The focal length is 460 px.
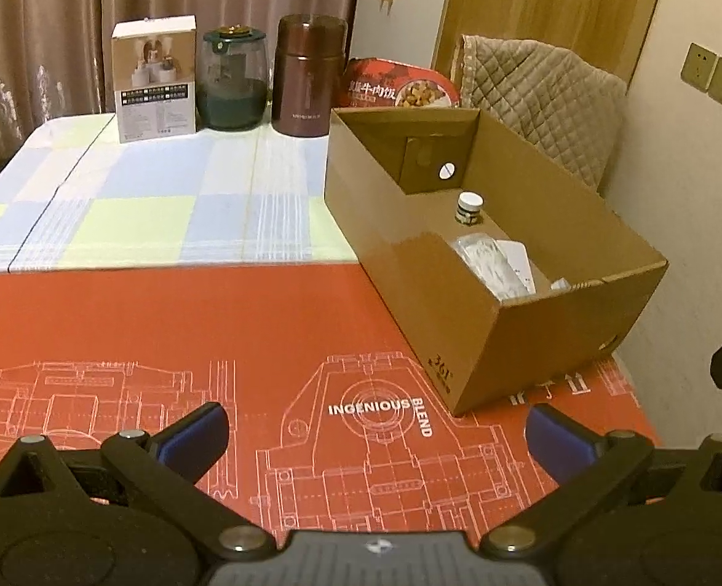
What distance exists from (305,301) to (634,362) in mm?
883

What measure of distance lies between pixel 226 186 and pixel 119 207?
14.7 centimetres

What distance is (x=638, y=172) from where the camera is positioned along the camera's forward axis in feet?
2.965

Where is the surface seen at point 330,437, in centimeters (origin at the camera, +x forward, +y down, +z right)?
(34.4, 11.2, -2.4)

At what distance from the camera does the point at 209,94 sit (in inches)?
26.16

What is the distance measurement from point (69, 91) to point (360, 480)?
1745 millimetres

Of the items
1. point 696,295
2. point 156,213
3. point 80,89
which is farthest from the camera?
point 80,89

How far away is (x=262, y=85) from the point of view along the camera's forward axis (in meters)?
0.700

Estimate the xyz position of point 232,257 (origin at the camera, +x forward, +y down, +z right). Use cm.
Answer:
(48.6, -3.9, -14.0)

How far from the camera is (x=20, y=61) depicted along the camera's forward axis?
1.196 meters

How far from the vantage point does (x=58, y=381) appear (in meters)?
0.338

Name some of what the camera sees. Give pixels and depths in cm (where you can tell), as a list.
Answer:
- red printed sheet (145, 348): 38.3 cm
- white carton (156, 78): 60.5 cm
- open cardboard box (519, 328): 30.8 cm
- brown flask (309, 75): 65.8 cm
- red food pack (399, 86): 71.1 cm
- green-lidded glass jar (234, 77)

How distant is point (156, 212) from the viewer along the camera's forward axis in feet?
1.743

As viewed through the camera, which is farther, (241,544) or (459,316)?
(459,316)

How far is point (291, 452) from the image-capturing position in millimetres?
330

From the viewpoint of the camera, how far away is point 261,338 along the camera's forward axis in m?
0.410

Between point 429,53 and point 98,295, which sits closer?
point 98,295

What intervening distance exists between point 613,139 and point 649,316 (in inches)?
16.37
